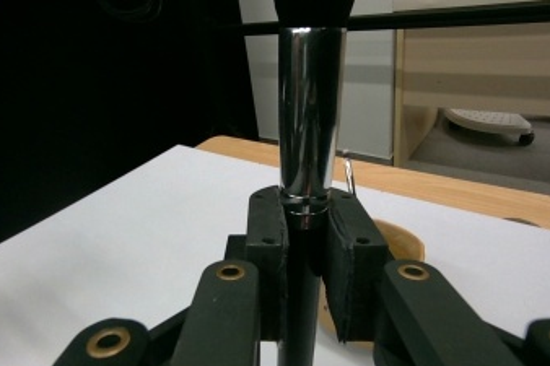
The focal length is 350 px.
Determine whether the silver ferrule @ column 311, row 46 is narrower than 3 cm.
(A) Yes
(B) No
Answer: (A) Yes
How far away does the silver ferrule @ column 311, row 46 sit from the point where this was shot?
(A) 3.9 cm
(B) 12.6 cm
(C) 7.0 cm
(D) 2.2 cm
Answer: (C) 7.0 cm
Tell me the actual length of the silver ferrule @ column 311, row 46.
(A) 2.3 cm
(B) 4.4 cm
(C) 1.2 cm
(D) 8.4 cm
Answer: (B) 4.4 cm
